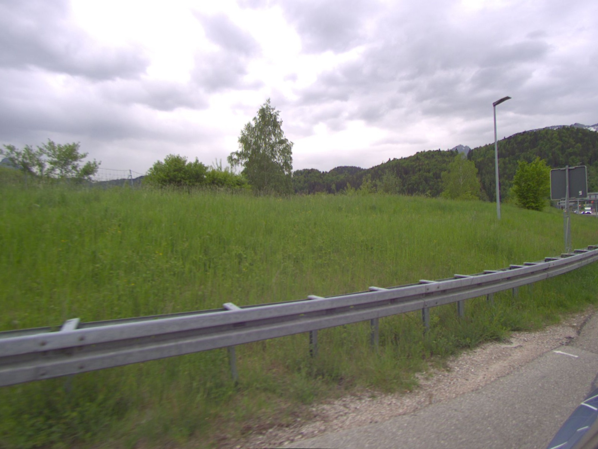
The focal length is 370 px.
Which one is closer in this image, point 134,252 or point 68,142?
point 134,252

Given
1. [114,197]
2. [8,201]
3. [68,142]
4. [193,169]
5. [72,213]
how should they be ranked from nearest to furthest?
[72,213] < [8,201] < [114,197] < [68,142] < [193,169]

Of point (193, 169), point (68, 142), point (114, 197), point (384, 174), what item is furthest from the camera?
point (384, 174)

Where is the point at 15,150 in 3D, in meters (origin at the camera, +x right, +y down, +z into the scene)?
(-9.21, -2.30, 11.91)

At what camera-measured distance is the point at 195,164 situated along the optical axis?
18.5 metres

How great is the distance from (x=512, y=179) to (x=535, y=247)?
36.2 meters

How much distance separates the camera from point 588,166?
11857 mm

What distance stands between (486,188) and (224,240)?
57888mm

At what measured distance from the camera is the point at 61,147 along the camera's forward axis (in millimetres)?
13233

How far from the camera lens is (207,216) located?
8616 mm

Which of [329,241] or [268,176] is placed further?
[268,176]

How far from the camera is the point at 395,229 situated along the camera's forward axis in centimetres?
1077

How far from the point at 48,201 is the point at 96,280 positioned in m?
4.46

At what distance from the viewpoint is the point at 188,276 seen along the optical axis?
579cm

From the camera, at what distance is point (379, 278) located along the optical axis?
23.6 feet

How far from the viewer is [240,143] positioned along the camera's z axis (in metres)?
40.3

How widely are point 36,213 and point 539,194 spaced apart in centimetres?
4733

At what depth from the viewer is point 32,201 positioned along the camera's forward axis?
8.11 m

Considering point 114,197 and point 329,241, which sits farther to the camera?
point 114,197

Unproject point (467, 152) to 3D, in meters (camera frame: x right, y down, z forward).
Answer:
(24.27, -10.03, 53.68)

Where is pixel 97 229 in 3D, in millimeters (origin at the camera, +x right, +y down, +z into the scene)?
(-3719, 97, 6816)

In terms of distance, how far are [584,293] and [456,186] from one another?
51051 millimetres

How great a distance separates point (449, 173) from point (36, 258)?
56.0 meters
